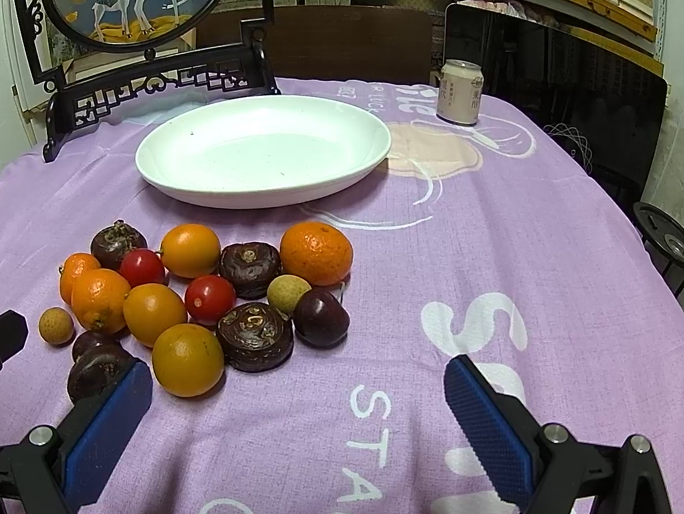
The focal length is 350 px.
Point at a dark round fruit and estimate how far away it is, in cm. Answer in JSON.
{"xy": [321, 320], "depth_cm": 18.1}
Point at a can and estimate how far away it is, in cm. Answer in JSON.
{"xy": [462, 77], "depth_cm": 40.7}
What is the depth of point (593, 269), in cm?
21.7
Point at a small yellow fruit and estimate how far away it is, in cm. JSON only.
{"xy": [57, 328], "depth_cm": 18.2}
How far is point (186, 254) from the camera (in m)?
0.216
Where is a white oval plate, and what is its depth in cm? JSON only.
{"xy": [276, 150], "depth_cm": 36.9}
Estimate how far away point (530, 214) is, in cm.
27.6
